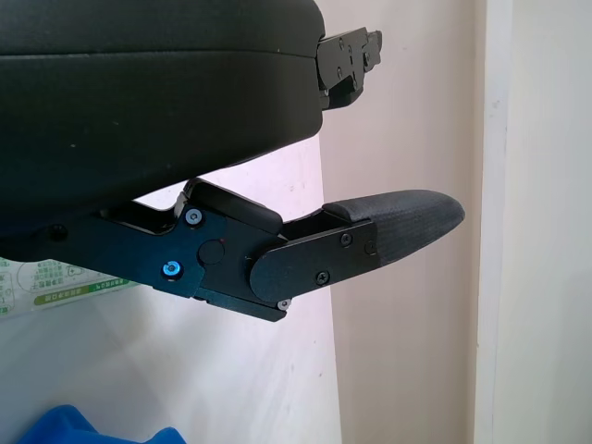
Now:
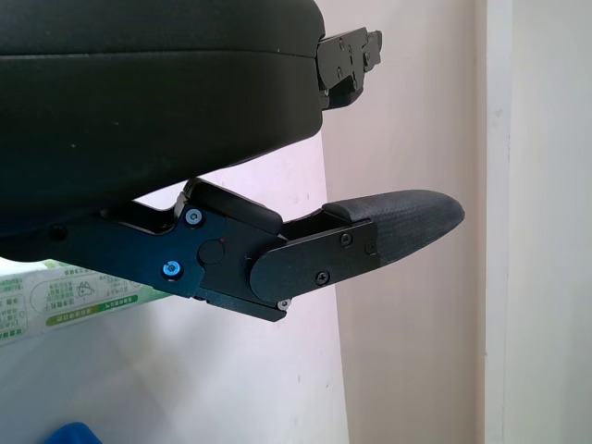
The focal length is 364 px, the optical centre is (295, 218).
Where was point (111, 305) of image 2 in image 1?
[102, 286]
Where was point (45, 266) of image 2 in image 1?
hidden
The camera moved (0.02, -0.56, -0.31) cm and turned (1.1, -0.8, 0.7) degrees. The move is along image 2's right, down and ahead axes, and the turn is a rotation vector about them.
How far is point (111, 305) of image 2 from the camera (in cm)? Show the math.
Match in image 1: (102, 286)
Lens distortion: small
Without the rotation = (102, 286) rotated by (-1.1, 0.8, -0.7) degrees = (109, 295)
Parallax in y = 295 − 305 = -10 px
Pixels from centre = 295 − 218 = 77 px
Depth = (focal length × move down − pixels from centre × move ahead) / parallax = (364 × (-0.56) − 77 × (-0.31)) / (-10) = (-203.84 − (-23.87)) / (-10) = -179.97 / (-10) = 18.0 cm
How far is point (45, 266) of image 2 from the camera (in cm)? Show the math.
Match in image 1: hidden, so can't triangulate
Depth ≈ 15.1 cm
